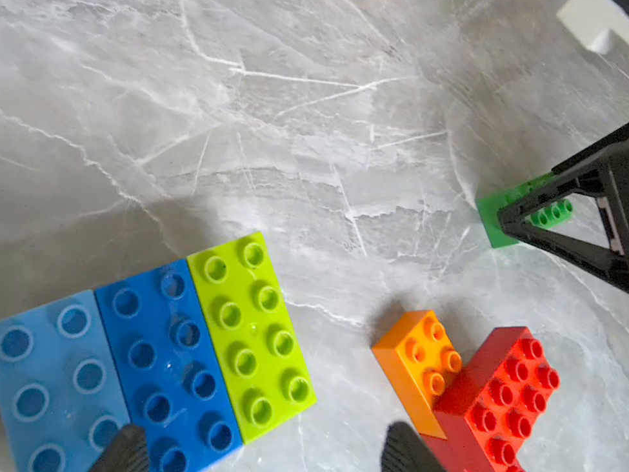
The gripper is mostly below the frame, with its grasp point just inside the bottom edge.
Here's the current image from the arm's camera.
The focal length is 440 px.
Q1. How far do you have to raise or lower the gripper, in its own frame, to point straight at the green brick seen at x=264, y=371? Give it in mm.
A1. 33 mm down

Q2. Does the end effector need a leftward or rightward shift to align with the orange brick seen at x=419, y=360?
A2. right

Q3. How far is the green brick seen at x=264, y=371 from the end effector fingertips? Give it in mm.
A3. approx. 61 mm

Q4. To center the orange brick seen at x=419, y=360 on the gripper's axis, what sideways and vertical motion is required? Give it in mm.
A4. 76 mm to the right / 71 mm down

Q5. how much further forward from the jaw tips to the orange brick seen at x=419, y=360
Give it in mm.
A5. approx. 94 mm

